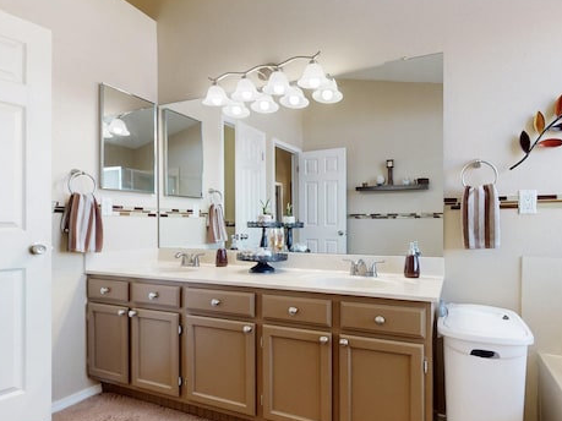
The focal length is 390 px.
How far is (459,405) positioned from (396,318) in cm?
42

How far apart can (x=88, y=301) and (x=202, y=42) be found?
6.36 ft

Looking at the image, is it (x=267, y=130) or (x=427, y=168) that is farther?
(x=267, y=130)

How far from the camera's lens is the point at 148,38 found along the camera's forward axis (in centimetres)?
292

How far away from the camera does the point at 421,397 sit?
5.36 feet

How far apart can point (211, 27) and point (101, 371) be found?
240 cm

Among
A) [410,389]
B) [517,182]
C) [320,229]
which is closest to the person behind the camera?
[410,389]

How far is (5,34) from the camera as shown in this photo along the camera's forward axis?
180cm

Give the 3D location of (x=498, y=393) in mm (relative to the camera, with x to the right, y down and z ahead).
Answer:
(832, 708, 1599)

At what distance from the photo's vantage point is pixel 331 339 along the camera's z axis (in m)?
1.77

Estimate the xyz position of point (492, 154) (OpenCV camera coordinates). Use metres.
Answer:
(1.03, -0.27, 2.09)

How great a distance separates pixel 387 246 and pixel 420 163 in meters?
0.48

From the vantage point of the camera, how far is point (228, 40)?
2.72 metres

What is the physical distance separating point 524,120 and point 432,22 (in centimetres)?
69

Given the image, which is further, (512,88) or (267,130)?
(267,130)

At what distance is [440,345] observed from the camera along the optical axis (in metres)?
2.09

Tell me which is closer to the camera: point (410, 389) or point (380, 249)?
point (410, 389)

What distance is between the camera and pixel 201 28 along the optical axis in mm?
2807

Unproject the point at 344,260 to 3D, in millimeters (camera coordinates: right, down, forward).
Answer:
(365, 293, 2361)

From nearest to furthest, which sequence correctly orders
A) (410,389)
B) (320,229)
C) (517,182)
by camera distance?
(410,389)
(517,182)
(320,229)

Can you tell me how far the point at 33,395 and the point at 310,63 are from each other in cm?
240

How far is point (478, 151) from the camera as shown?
6.95 ft

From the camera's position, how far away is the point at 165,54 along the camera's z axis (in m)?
2.94
